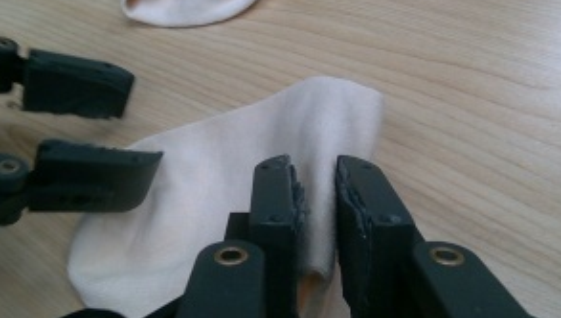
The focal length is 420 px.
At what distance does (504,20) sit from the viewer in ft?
0.653

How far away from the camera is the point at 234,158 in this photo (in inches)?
6.41

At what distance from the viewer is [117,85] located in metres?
0.175

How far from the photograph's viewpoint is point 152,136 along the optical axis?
17.7 cm

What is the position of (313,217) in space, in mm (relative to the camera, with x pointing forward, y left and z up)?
(95, -7, -13)

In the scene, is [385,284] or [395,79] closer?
[385,284]

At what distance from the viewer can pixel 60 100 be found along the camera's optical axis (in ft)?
0.549

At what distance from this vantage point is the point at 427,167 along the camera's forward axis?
0.159 m

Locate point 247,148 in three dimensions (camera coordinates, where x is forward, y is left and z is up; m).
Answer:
(0.163, 0.013, 0.004)

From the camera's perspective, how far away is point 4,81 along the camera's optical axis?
15.8 centimetres

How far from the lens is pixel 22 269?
0.155 meters

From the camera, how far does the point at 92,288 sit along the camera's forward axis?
0.446 ft

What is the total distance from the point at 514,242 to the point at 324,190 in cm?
8.2

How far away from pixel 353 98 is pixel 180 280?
0.259 ft

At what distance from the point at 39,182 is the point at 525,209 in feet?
0.527

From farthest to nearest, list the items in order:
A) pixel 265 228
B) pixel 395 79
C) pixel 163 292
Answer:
pixel 395 79
pixel 163 292
pixel 265 228

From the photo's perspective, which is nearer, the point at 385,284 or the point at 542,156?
the point at 385,284

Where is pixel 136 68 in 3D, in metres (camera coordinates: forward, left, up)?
(0.209, 0.072, 0.046)

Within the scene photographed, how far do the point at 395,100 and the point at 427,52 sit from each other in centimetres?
3.3

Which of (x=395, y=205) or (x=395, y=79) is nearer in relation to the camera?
(x=395, y=205)

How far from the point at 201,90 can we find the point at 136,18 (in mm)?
68

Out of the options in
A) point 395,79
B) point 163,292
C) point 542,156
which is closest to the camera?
point 163,292

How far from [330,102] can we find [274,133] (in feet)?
0.116
